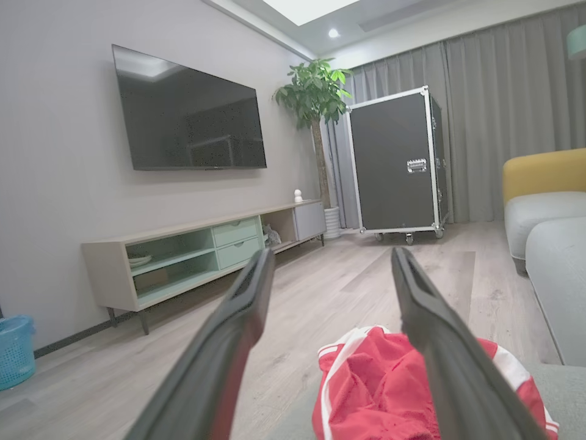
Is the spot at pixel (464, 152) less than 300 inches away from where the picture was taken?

yes

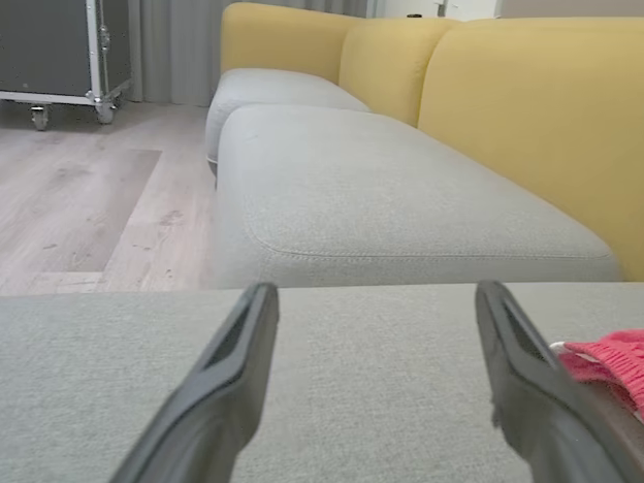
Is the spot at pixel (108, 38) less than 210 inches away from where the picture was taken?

yes

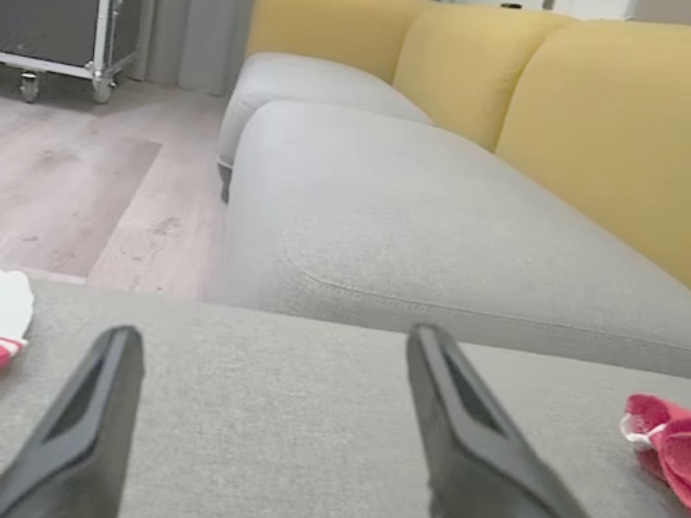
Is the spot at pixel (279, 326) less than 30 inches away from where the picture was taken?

yes

